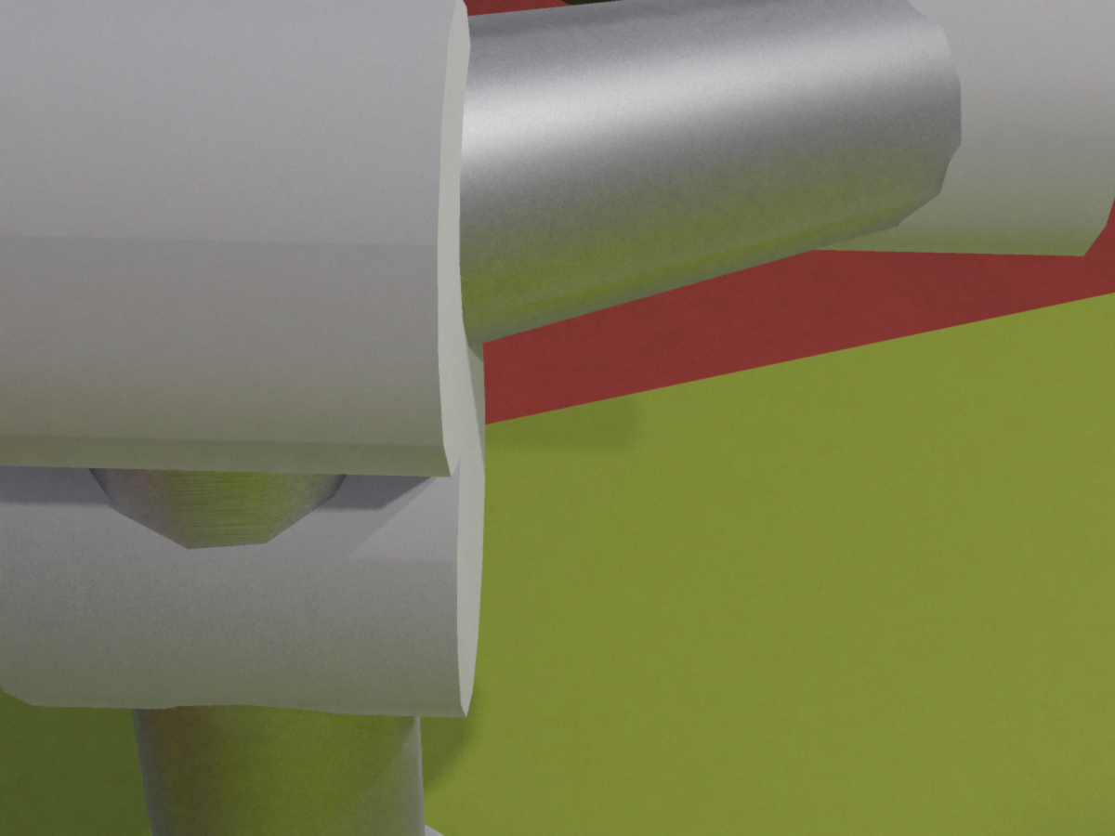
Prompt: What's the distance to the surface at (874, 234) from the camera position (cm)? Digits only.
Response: 48.5

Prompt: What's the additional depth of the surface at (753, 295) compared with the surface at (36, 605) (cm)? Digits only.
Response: 199.8

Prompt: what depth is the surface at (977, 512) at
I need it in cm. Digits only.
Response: 73.6

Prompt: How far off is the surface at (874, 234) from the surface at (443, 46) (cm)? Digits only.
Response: 22.3

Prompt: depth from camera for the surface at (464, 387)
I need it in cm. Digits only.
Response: 35.6

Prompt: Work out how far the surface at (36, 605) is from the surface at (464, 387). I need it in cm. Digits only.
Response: 10.4

